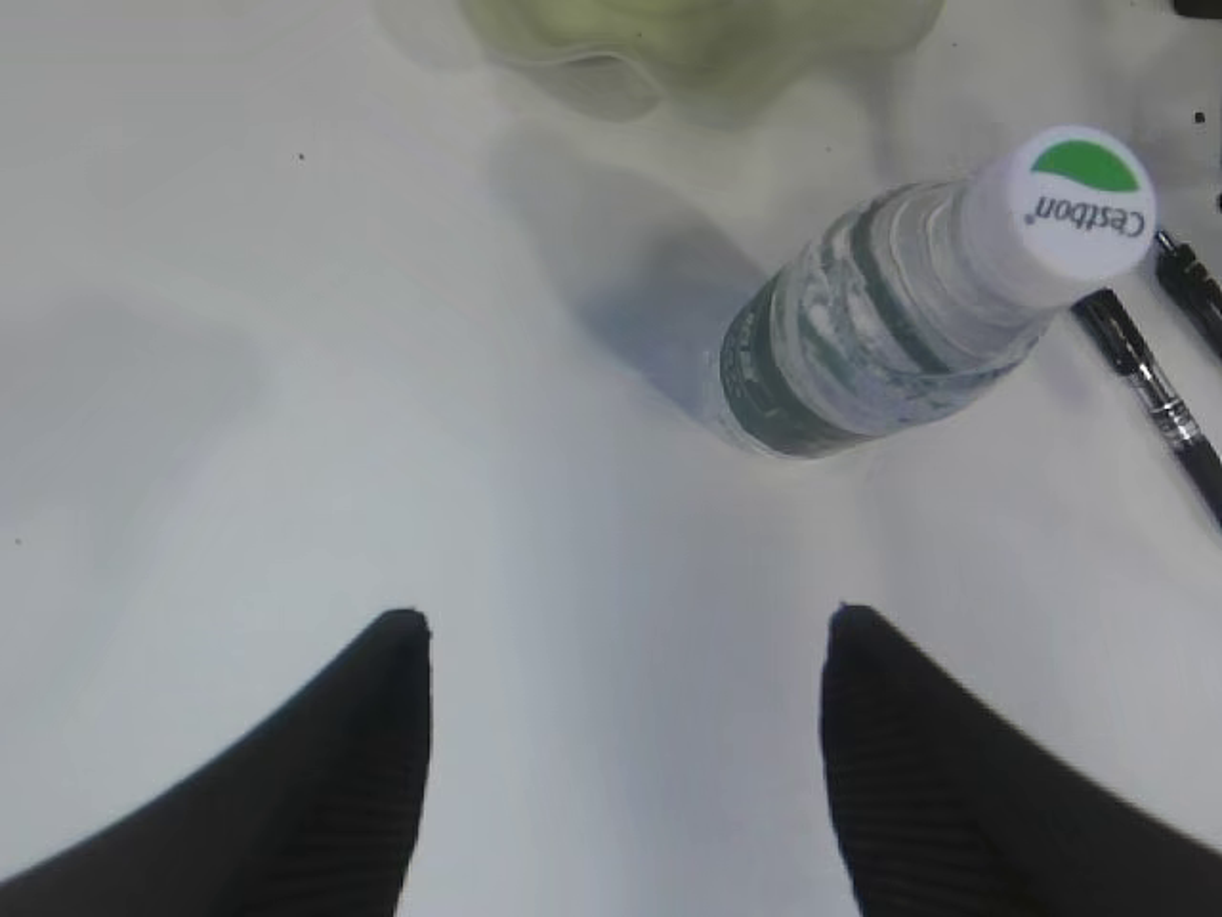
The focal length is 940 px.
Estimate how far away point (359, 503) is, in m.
0.308
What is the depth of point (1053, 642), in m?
0.341
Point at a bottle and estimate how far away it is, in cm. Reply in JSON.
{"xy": [936, 285], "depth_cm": 19.6}
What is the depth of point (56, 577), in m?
0.290
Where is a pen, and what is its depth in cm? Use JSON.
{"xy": [1100, 310], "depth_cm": 35.9}
